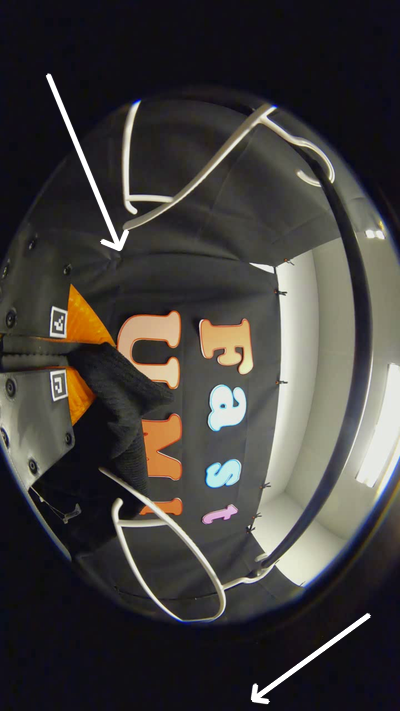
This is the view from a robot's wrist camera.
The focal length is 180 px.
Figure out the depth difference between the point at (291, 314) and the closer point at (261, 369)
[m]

0.34

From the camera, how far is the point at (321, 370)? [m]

1.54

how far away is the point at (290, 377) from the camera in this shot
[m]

1.33

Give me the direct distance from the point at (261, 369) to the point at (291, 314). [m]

0.73

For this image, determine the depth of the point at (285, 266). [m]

1.21

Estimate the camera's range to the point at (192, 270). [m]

0.73

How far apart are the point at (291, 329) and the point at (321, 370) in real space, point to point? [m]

0.85

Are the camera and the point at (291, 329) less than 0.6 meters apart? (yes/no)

no

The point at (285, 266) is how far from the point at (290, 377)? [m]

0.96

